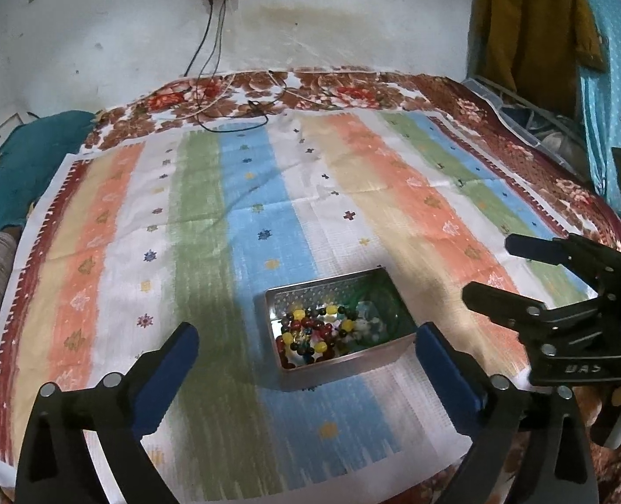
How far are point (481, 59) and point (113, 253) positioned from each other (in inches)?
62.99

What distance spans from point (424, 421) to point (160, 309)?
13.45 inches

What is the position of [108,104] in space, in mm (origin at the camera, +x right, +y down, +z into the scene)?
(-783, -577, 708)

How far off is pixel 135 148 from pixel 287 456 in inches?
30.33

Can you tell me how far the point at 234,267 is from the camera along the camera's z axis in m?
0.365

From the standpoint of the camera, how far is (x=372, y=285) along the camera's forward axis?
12.28 inches

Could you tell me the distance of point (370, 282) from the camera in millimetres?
310

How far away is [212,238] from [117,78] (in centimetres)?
88.9

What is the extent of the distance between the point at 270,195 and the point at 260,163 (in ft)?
0.402

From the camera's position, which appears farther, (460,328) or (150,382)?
(460,328)

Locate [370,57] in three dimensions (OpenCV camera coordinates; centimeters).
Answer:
(25.6, -82.1, 90.2)

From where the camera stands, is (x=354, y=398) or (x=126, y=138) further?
(x=126, y=138)

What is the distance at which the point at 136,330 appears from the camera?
28.0 cm

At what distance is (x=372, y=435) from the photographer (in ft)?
0.716

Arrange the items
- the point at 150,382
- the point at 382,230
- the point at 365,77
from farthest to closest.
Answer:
the point at 365,77
the point at 382,230
the point at 150,382

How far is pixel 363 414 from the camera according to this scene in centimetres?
23.7

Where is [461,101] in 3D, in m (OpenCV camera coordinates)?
(0.664, -0.659, 0.910)

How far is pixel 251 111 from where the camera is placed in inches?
29.00

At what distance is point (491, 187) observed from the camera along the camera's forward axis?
0.562 meters

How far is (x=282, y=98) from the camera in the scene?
785 millimetres

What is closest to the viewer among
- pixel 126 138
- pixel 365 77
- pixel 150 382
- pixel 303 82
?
pixel 150 382

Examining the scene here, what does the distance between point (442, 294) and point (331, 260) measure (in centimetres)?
16.8

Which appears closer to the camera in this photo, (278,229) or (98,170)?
(278,229)
